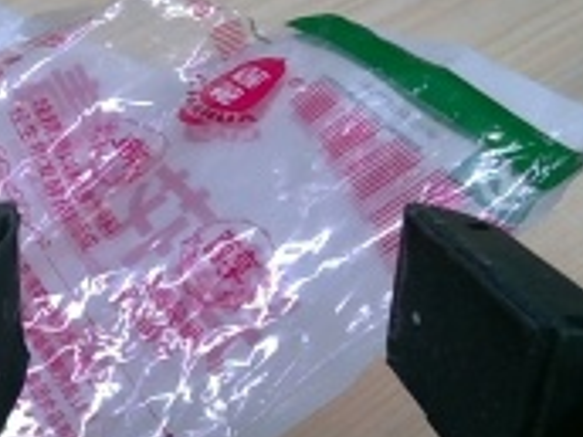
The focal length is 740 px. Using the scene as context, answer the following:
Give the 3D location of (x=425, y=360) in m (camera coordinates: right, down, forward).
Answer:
(0.017, 0.019, 0.099)

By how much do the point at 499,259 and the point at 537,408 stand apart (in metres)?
0.019

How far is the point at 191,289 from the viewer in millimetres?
146

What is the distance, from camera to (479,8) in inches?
10.36

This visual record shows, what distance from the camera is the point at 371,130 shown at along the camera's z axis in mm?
162

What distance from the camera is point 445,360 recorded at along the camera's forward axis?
0.095 metres

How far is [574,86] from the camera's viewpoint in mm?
242

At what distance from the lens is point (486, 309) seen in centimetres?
8.6

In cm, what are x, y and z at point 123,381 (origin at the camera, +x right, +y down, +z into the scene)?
(-3.2, 3.1, 13.7)

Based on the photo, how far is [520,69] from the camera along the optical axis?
0.803 ft

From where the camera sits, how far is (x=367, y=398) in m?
0.172

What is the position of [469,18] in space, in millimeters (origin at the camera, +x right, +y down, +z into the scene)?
(57, -65, 259)

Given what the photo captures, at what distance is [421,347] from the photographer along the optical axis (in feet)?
0.328
